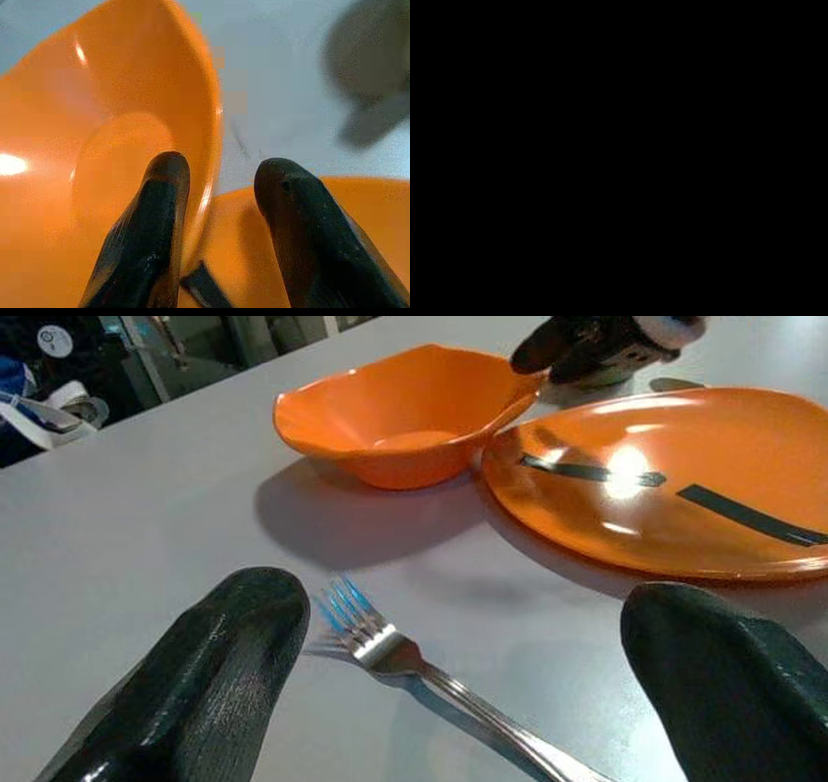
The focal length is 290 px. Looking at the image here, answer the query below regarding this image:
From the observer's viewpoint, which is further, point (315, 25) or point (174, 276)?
point (315, 25)

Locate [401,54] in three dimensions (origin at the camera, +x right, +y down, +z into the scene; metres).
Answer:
(0.089, -0.045, 0.128)

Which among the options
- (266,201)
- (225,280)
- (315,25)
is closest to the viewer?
(266,201)

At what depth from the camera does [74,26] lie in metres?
0.184

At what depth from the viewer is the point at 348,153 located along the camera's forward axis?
0.413 ft

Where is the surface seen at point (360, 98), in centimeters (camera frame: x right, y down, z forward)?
(7.2, -2.6, 13.1)

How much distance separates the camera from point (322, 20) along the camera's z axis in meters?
0.154

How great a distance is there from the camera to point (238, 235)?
120 millimetres

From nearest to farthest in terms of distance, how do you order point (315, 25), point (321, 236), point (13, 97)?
point (321, 236) → point (315, 25) → point (13, 97)

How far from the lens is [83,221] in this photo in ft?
0.690

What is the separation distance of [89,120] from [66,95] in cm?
2.4

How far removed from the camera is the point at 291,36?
0.160m

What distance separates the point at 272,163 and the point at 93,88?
0.554 feet

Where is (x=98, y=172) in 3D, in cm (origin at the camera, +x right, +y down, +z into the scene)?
(-7.7, 1.3, 20.5)

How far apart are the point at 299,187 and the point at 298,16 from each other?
128 mm

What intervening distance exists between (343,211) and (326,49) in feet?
0.356

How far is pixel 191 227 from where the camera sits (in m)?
0.112

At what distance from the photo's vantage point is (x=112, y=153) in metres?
0.212

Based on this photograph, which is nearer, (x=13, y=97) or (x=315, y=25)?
(x=315, y=25)

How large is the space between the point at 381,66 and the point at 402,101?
0.020m

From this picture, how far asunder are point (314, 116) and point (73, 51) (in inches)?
6.41

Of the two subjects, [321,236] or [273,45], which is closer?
[321,236]

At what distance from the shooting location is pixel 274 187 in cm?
8.4
